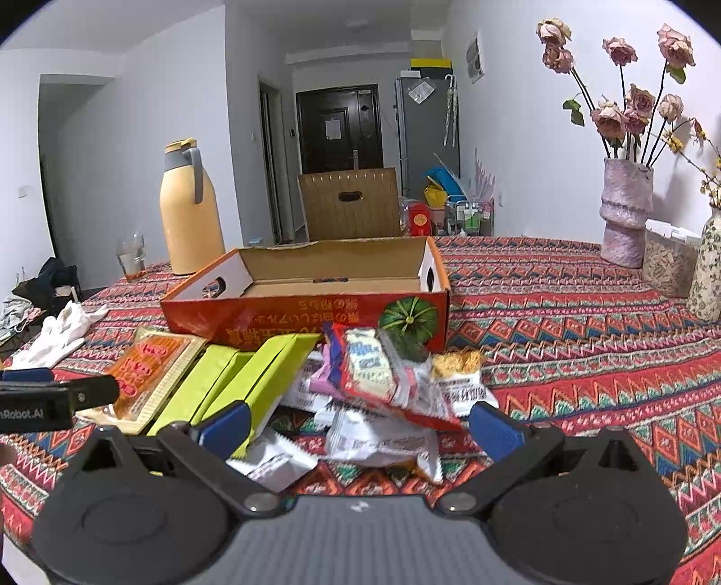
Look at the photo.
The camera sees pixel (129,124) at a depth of 2.24 metres.
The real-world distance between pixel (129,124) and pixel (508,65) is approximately 3.25 metres.
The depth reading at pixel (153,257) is 2.90 metres.
